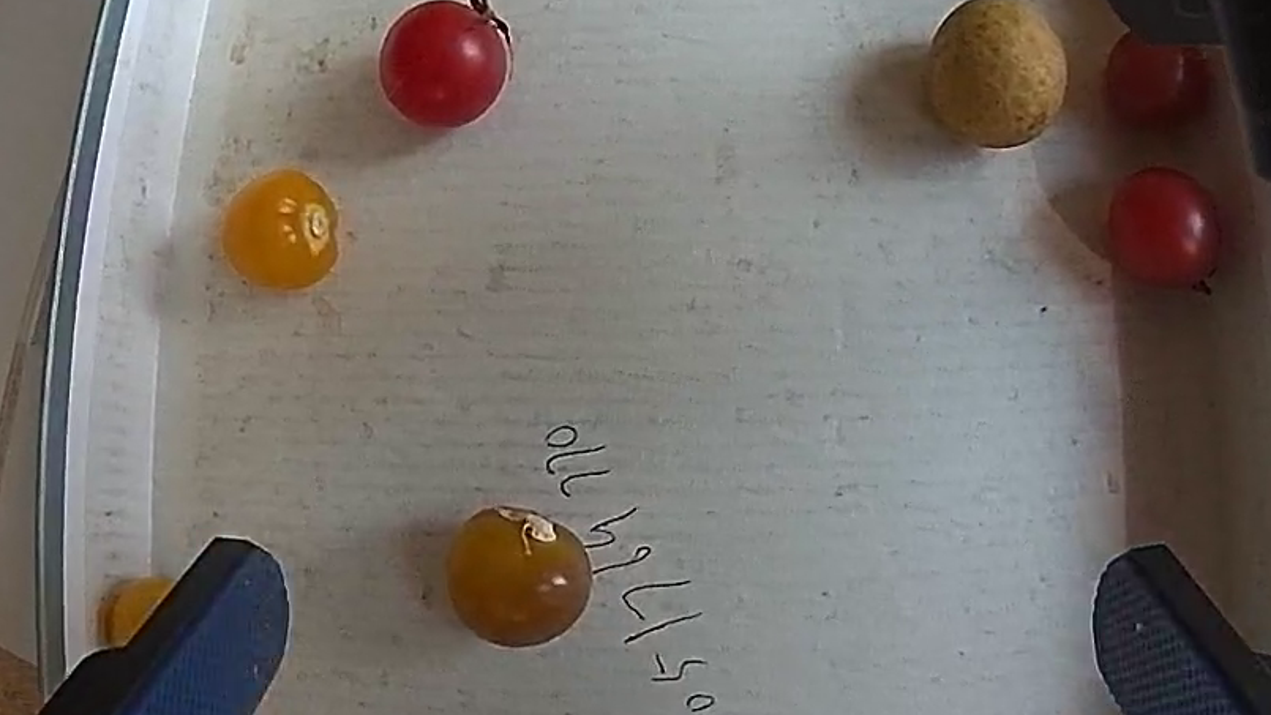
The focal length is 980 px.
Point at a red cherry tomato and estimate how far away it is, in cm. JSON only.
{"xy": [442, 62], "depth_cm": 16.0}
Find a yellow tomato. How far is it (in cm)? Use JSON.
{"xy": [277, 226], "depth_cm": 15.7}
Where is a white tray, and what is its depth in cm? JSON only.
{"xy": [706, 297], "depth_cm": 16.8}
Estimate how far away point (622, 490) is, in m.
0.161
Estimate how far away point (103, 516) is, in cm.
14.7
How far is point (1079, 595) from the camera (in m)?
0.155
